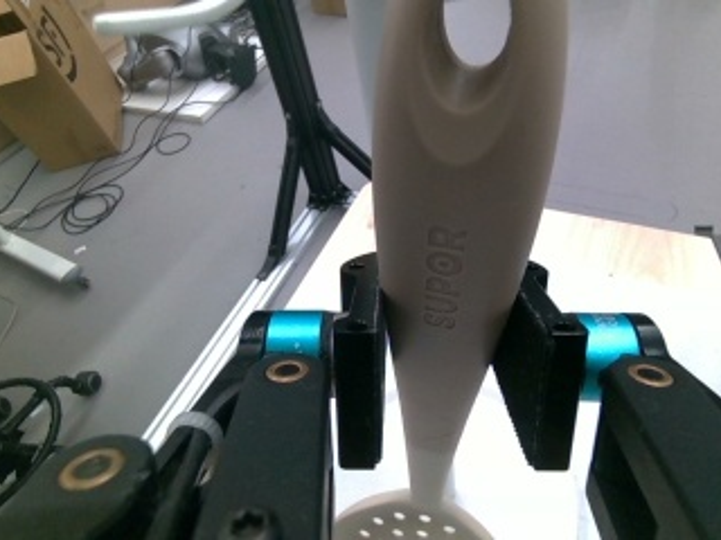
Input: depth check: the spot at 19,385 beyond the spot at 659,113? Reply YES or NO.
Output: NO
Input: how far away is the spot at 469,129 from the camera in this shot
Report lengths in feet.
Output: 0.2 ft
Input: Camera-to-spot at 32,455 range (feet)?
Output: 3.7 ft
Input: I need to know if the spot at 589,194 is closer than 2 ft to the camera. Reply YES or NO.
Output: NO
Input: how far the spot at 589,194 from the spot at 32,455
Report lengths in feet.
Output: 5.3 ft
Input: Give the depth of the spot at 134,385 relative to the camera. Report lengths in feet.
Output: 4.3 ft
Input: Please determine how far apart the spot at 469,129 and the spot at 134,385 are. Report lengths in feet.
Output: 4.6 ft
